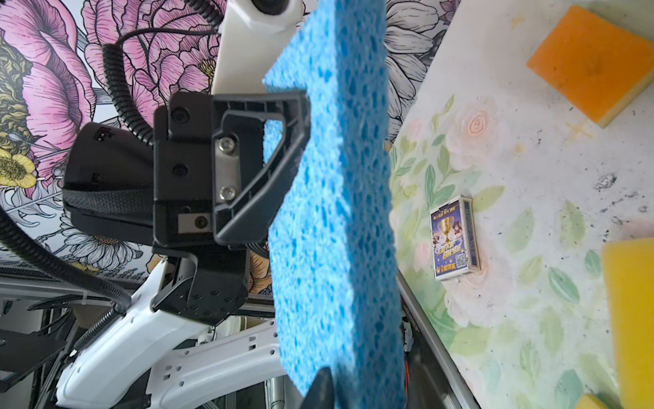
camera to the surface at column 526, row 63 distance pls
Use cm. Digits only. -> 34.1
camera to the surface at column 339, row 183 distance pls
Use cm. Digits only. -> 8.1
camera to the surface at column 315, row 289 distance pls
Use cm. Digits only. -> 10.0
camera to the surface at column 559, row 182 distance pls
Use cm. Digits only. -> 30.1
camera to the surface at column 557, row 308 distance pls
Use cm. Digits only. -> 27.9
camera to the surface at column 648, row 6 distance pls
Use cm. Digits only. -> 25.6
